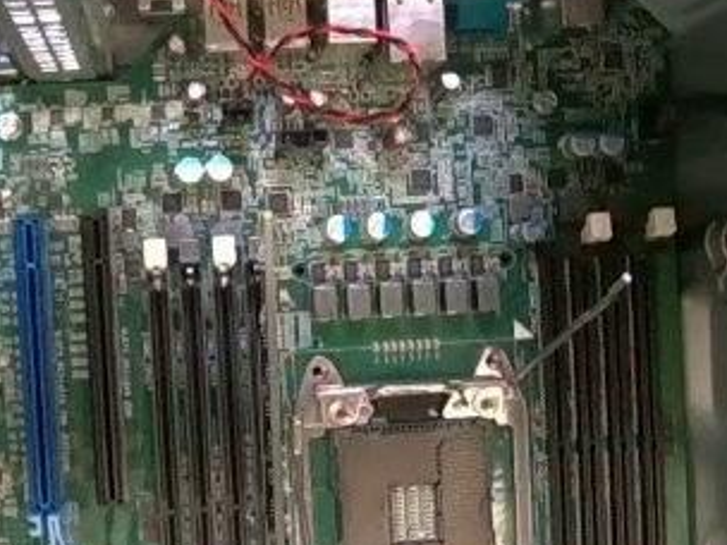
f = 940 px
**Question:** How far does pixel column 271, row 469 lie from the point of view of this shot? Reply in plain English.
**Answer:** Looks like 29.6 cm.

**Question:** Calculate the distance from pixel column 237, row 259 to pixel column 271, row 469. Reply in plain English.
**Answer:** approx 6.8 cm

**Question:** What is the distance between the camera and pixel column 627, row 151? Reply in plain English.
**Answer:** The camera is 32.7 cm from pixel column 627, row 151.

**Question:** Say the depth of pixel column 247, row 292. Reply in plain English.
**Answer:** The camera is 29.7 cm from pixel column 247, row 292.

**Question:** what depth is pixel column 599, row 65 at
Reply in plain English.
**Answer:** The depth is 32.7 cm.

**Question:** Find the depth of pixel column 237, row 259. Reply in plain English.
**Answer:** Pixel column 237, row 259 sits about 29.7 cm away.

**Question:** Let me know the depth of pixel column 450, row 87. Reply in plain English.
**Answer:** It's about 30.4 cm away.

